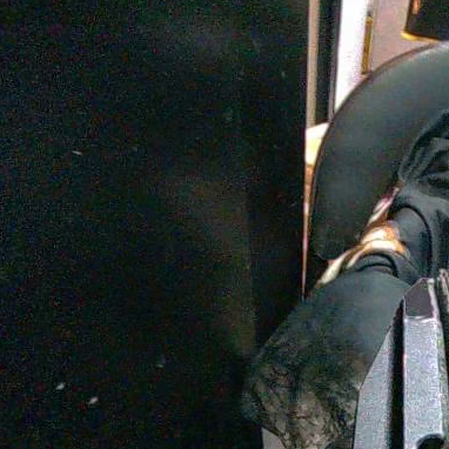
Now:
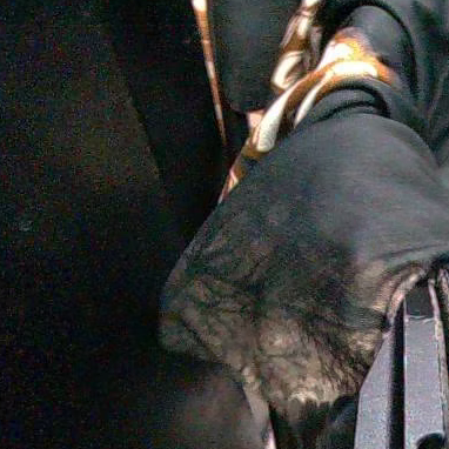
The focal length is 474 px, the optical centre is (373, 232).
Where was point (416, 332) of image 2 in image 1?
on the gripper
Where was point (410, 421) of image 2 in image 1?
on the gripper
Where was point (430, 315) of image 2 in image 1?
on the gripper
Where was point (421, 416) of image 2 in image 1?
on the gripper
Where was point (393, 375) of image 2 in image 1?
on the gripper
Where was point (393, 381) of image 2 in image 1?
on the gripper
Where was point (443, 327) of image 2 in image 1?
on the gripper
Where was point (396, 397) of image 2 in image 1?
on the gripper
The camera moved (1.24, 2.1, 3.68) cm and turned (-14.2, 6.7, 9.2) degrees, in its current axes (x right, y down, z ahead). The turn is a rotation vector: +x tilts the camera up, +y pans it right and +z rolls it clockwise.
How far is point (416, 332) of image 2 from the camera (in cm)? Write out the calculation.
Same point in image 1: it moves with the camera, so can't triangulate
Depth by eye ≈ 8.2 cm
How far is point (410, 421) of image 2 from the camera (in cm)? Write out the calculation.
Same point in image 1: it moves with the camera, so can't triangulate
Depth by eye ≈ 6.7 cm
